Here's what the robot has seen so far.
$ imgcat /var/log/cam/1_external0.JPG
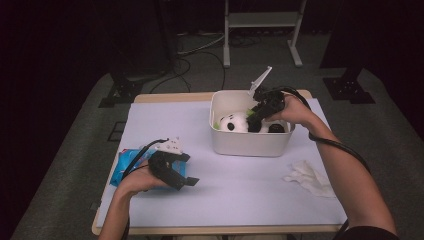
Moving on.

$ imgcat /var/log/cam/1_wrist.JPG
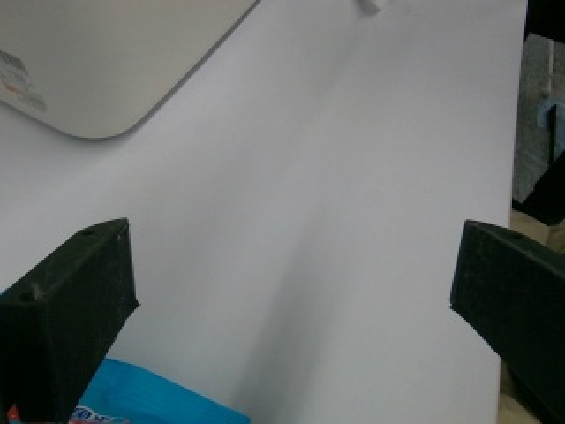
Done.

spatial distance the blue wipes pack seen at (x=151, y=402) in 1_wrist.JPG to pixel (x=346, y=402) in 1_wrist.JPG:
9 centimeters
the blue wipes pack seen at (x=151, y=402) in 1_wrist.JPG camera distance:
13 centimeters
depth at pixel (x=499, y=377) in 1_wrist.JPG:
20 centimeters
